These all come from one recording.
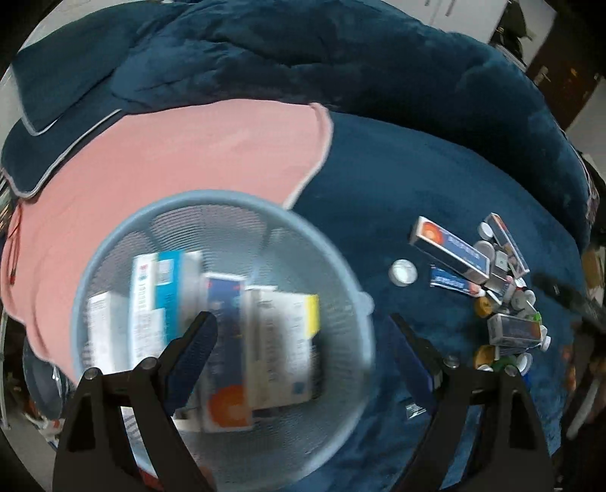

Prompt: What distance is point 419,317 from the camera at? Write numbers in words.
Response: Twenty-four centimetres.

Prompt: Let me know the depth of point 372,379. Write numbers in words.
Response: Twenty-one centimetres.

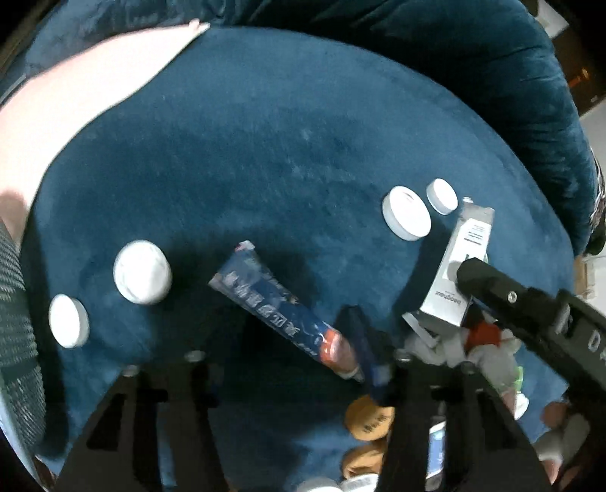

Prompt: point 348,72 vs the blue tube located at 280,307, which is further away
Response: Point 348,72.

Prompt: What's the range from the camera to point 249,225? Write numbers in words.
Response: Thirteen centimetres.

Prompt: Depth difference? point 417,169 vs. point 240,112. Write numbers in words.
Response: Three centimetres.

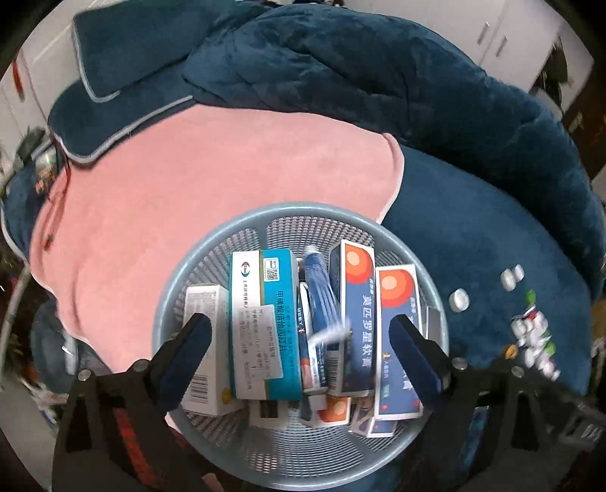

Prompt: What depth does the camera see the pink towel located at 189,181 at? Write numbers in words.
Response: Thirty centimetres.

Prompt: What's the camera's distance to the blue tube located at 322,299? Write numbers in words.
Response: Eighteen centimetres.

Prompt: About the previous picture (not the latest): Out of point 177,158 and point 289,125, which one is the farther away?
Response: Point 289,125.

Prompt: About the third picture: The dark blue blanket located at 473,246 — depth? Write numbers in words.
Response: Thirty-three centimetres.

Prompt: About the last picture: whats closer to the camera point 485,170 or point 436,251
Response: Point 436,251.

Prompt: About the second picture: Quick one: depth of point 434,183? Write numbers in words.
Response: Eighteen centimetres.

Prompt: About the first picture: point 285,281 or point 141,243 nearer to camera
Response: Point 141,243.

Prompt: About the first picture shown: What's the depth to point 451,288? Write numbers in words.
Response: Twenty-six centimetres.

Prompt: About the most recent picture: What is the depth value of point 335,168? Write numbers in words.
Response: Thirty-six centimetres.

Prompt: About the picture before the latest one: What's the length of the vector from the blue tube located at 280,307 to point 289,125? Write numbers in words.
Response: Fourteen centimetres.

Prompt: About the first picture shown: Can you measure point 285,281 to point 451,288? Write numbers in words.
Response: Twenty-one centimetres.

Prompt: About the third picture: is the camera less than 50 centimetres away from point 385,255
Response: Yes.

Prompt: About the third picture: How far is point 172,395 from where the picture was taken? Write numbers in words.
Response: Six centimetres.

